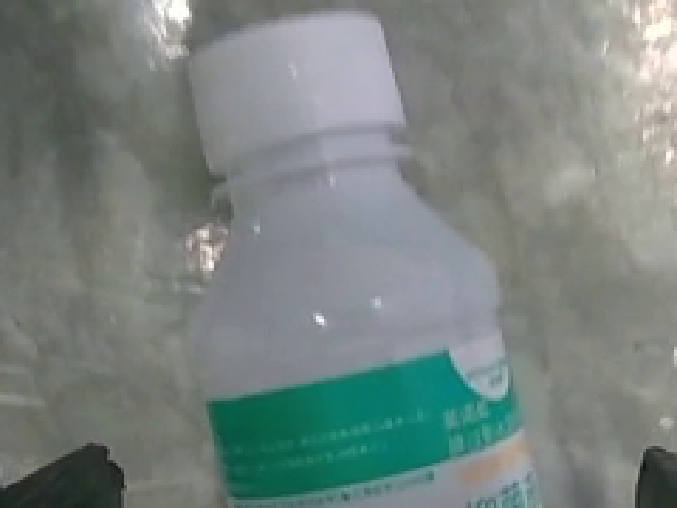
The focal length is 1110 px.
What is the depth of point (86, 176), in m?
0.185
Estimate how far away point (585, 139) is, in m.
0.180
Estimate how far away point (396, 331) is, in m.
0.141
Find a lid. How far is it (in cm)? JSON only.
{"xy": [277, 83], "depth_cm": 14.6}
